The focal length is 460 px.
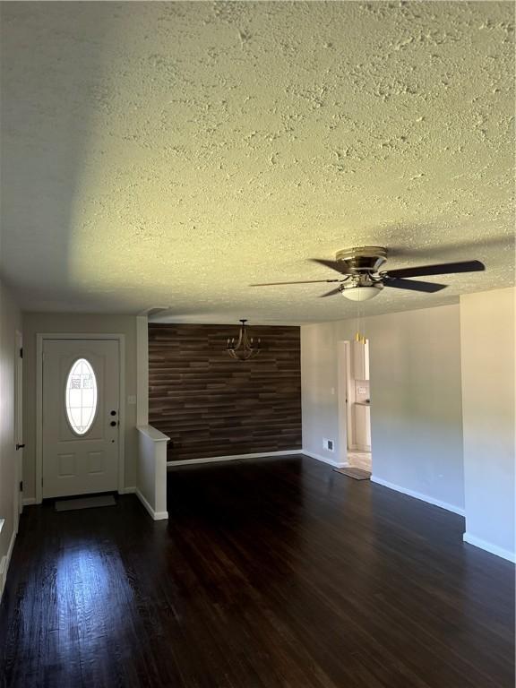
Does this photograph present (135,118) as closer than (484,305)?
Yes

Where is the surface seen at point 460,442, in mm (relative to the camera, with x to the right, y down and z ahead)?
(2292, 1108, 5172)

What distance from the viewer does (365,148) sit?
1.26m

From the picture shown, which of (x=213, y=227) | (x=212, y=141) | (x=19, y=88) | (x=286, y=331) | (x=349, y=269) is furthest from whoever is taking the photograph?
(x=286, y=331)

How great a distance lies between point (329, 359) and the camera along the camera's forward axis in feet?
25.4

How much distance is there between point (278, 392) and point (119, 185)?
23.4 feet

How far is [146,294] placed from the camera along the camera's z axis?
4.10 metres

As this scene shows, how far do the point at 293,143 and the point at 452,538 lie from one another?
443cm

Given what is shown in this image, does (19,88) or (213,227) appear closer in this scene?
(19,88)

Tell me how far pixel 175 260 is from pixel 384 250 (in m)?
1.18

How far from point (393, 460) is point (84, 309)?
442 centimetres

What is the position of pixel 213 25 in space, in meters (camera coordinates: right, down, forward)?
(-0.08, -0.55, 0.79)

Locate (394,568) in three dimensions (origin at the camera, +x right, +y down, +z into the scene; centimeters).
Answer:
(115, 189, 386)

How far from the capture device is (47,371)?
5746mm

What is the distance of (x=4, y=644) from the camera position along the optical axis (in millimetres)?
2818

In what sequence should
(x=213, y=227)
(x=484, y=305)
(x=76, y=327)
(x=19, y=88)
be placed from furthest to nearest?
1. (x=76, y=327)
2. (x=484, y=305)
3. (x=213, y=227)
4. (x=19, y=88)

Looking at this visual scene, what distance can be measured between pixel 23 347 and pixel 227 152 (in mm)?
5144

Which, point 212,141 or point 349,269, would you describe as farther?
point 349,269

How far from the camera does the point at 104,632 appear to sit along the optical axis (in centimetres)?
295

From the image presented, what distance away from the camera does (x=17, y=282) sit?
3.39 meters

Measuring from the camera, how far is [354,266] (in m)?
2.36

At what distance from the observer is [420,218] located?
189 centimetres

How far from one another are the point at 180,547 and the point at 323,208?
365 cm
